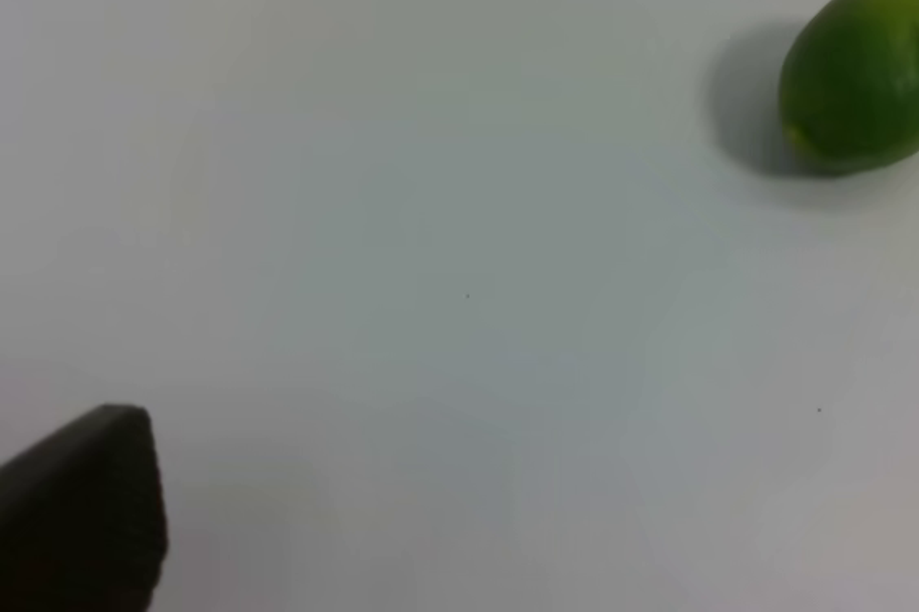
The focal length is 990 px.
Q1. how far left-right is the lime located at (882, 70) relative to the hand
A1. 5 inches to the right

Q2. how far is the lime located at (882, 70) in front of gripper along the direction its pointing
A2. About 10 inches

